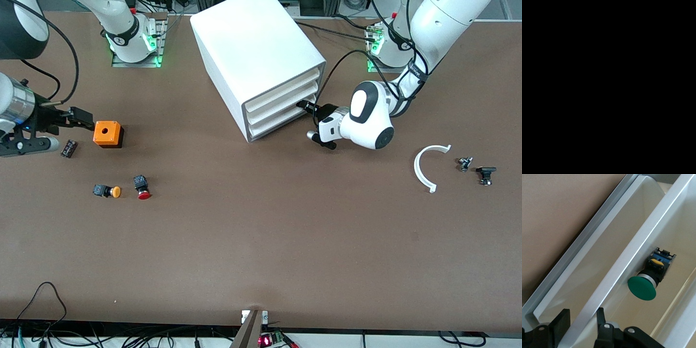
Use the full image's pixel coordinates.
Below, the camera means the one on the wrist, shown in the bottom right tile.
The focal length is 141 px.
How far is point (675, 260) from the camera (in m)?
0.294
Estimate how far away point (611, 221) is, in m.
0.188
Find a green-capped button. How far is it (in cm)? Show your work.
Location: (641, 288)
Endpoints: (631, 277), (653, 298)
Span in pixels = sqrt((653 - 631)^2 + (298 - 277)^2) = 30 px
Physical span: about 3.9 cm
Distance from the camera = focal length * physical span / span in pixels = 141 * 3.9 / 30 = 18.3 cm
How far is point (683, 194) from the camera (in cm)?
17.6
